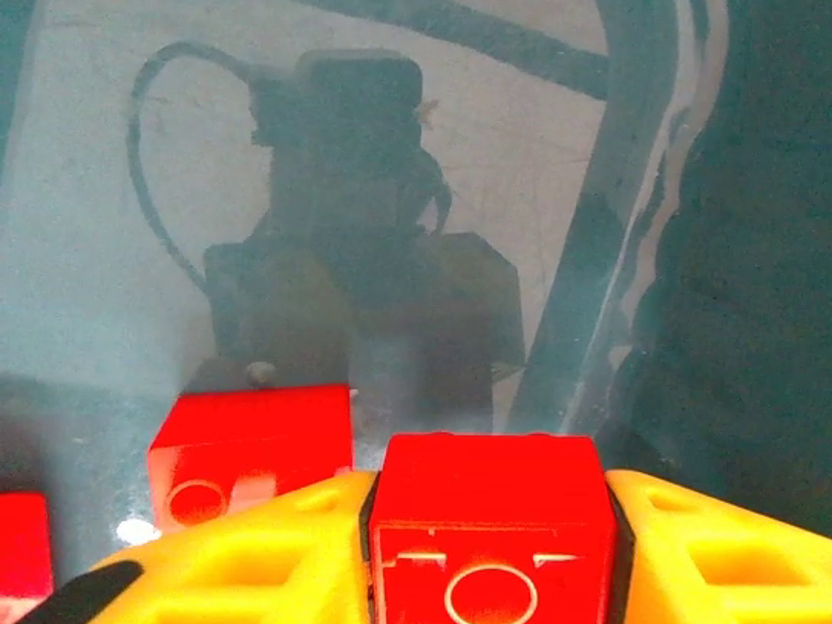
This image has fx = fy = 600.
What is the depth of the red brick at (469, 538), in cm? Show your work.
Real size ~ 3.0 cm
Endpoints: (370, 538), (616, 538)
Size in the image = 616 - 370 = 246 px
Distance from the camera = focal length * real size / size in the image = 600 * 3.0 / 246 = 7.3 cm
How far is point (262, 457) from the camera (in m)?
0.098
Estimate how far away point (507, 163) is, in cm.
11.4
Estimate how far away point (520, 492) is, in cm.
7.8
